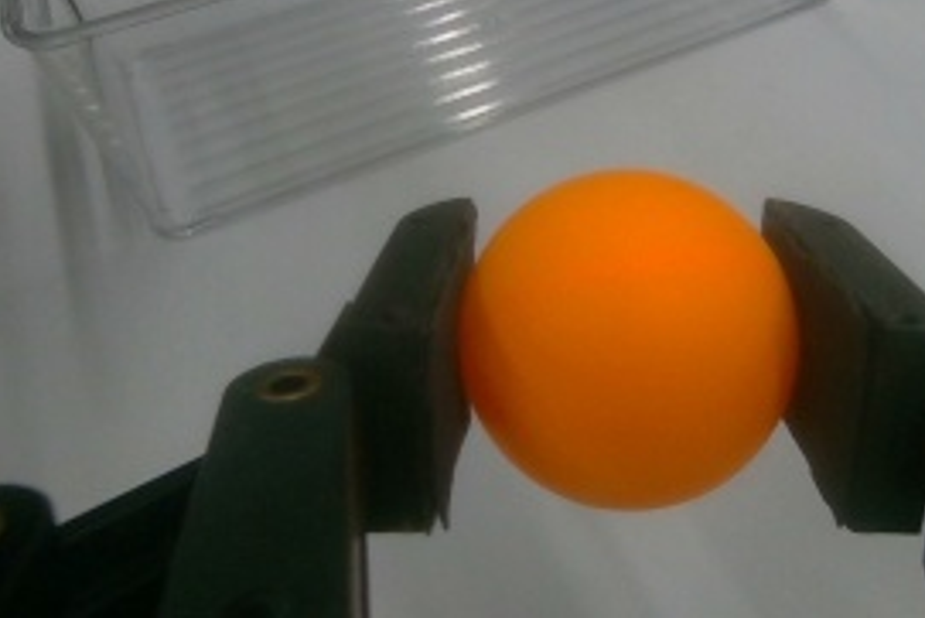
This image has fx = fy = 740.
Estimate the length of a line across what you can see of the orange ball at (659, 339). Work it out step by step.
True size ≈ 3.6 cm
Edges: (462, 339), (797, 339)
Apparent size = 797 - 462 = 335 px
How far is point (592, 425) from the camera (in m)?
0.068
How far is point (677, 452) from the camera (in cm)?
6.9
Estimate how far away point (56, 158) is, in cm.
23.5
